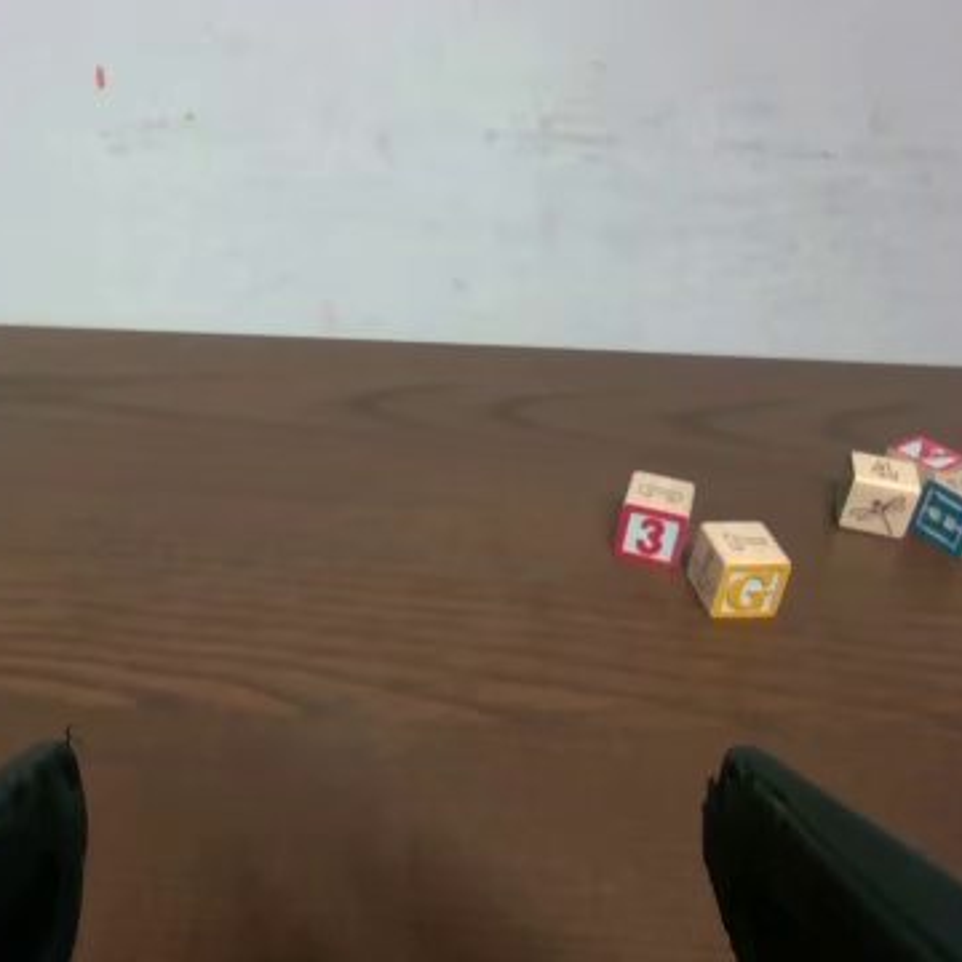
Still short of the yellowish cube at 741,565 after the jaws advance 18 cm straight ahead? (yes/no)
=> Yes.
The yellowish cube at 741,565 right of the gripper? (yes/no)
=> Yes.
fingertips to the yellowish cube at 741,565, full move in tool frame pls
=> Right 14.2 cm, down 11.7 cm, forward 23.7 cm.
